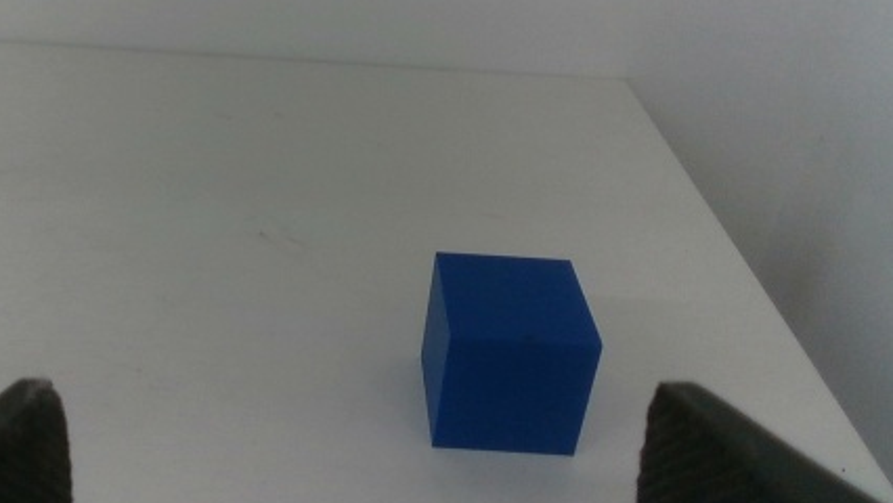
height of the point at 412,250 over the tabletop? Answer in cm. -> About 0.0 centimetres
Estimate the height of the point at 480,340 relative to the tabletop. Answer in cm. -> About 5.3 centimetres
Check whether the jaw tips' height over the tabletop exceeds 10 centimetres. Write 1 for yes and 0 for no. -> 1
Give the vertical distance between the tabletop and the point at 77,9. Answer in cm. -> About 2.1 centimetres
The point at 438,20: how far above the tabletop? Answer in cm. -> About 3.4 centimetres
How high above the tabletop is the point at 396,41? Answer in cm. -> About 1.7 centimetres
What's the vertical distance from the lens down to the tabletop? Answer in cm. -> About 24.8 centimetres
